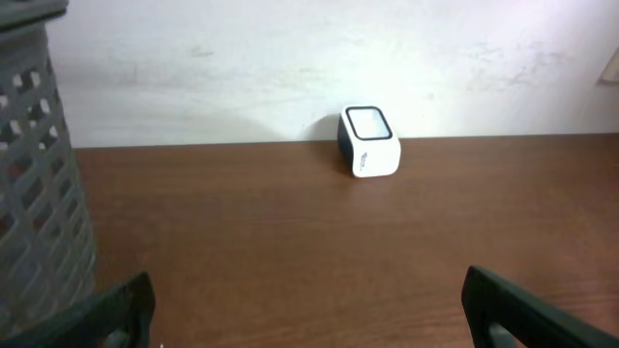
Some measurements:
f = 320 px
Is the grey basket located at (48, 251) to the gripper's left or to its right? left
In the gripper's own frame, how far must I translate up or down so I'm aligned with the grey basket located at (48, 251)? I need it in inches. down by 3.2
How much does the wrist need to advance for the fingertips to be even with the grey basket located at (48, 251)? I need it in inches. 4.4
